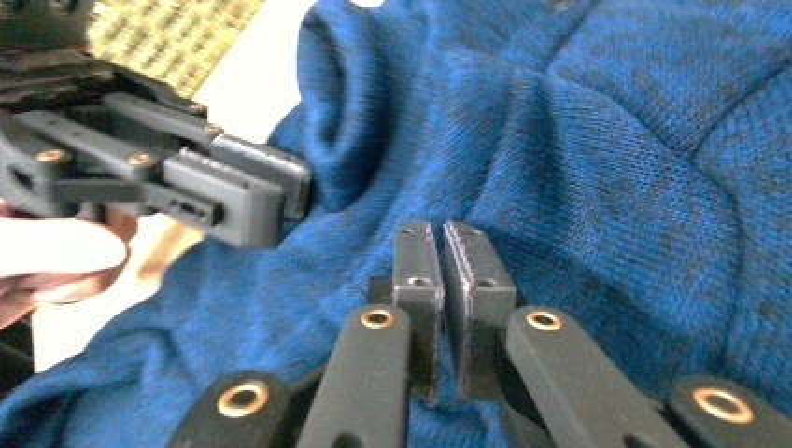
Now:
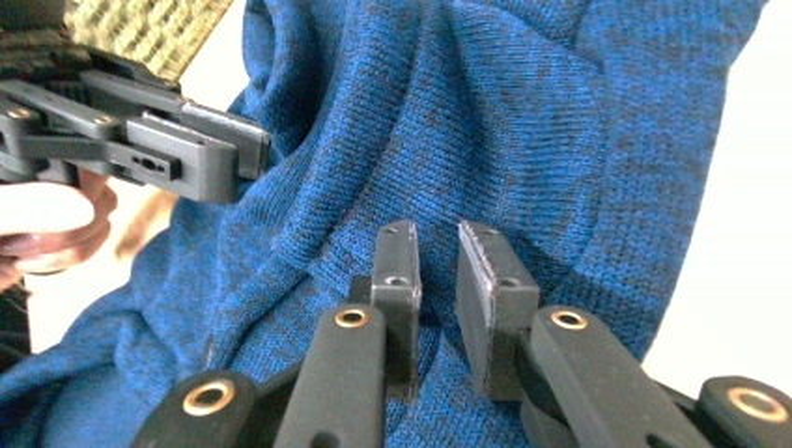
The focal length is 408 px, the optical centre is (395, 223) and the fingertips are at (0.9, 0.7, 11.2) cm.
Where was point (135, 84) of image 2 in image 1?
[161, 109]
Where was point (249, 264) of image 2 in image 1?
[290, 316]
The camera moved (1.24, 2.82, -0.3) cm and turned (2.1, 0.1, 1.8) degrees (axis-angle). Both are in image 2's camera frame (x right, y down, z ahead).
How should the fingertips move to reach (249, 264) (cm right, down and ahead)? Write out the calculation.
Match in image 1: (290, 316)
Lens distortion: small
Corrected for the turn = (290, 316) rotated by (-2.1, -0.1, -1.8) degrees = (292, 335)
Shift in y = 335 - 264 = 71 px
Pixels from centre = 335 - 223 = 112 px
Depth = (focal length * move down - pixels from centre * move ahead) / shift = (408 * 2.82 - 112 * (-0.3)) / 71 = (1150.56 - (-33.6)) / 71 = 1184.16 / 71 = 16.7 cm
Right of the camera = (x - centre x) * depth / focal length = (249 - 395) * 16.7 / 408 = -6.0 cm
Down from the camera = (y - centre y) * depth / focal length = (264 - 223) * 16.7 / 408 = 1.7 cm
Offset = (right, down, depth) - fingertips = (-6.0, 1.7, 16.7) - (0.9, 0.7, 11.2) = (-6.9, 1.0, 5.5) cm
Between the fingers? no
